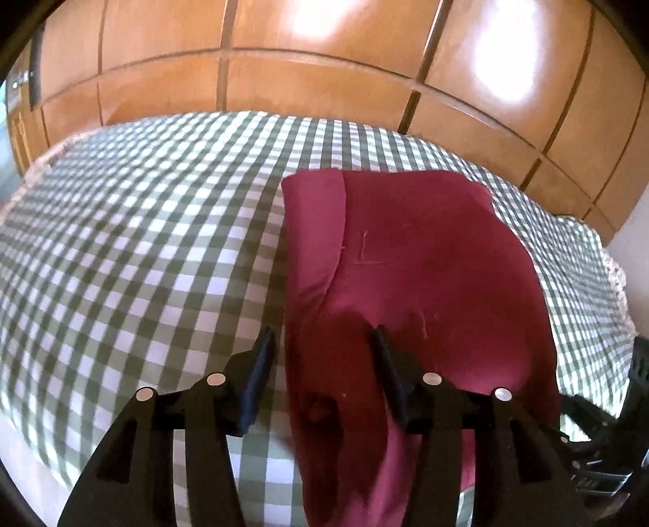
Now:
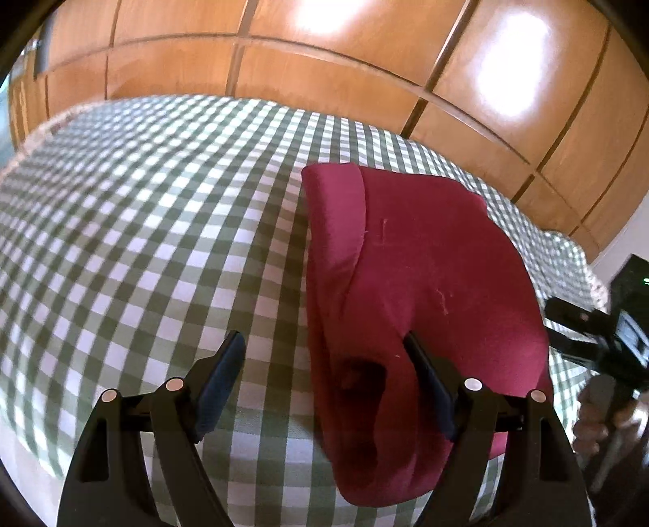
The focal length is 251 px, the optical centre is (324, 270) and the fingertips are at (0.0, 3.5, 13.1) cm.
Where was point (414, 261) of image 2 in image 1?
[399, 270]
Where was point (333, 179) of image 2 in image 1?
[311, 190]
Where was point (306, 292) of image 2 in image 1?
[286, 310]
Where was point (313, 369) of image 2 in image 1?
[289, 391]
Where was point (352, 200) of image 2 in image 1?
[330, 211]
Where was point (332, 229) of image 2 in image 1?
[306, 243]
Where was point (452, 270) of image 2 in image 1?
[441, 276]
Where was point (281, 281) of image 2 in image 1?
[264, 299]
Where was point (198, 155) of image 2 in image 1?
[186, 176]
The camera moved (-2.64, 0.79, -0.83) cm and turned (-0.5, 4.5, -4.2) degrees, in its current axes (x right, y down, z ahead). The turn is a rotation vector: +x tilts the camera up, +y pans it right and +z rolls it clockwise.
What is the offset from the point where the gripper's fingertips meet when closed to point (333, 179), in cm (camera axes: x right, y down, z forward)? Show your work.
Match in image 1: (311, 190)
Lens distortion: small
Corrected for the turn = (311, 190) rotated by (0.5, -4.5, 4.2) degrees = (297, 186)
Shift in x = 297 - 333 = -36 px
Pixels from centre = 297 - 324 = -27 px
Depth = (focal length * move right - pixels from centre * move ahead) / shift = (251 * (-2.64) - (-27) * (-0.83)) / (-36) = (-662.64 - 22.41) / (-36) = -685.05 / (-36) = 19.0 cm
Right of the camera: about 0.7 cm
Down from the camera: about -7.2 cm
Offset = (right, down, depth) - fingertips = (0.7, -7.2, 19.0) - (0.0, 3.5, 13.1) = (0.7, -10.7, 5.9) cm
Between the fingers? no
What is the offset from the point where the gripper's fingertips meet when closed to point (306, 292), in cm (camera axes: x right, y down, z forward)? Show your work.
Match in image 1: (286, 310)
Lens distortion: small
Corrected for the turn = (286, 310) rotated by (0.5, -4.5, 4.2) degrees = (263, 305)
Shift in x = 263 - 306 = -43 px
Pixels from centre = 263 - 324 = -61 px
Depth = (focal length * move right - pixels from centre * move ahead) / shift = (251 * (-2.64) - (-61) * (-0.83)) / (-43) = (-662.64 - 50.63) / (-43) = -713.27 / (-43) = 16.6 cm
Right of the camera = (x - centre x) * depth / focal length = (306 - 324) * 16.6 / 251 = -1.2 cm
Down from the camera = (y - centre y) * depth / focal length = (292 - 270) * 16.6 / 251 = 1.5 cm
Offset = (right, down, depth) - fingertips = (-1.2, 1.5, 16.6) - (0.0, 3.5, 13.1) = (-1.2, -2.0, 3.5) cm
Between the fingers? no
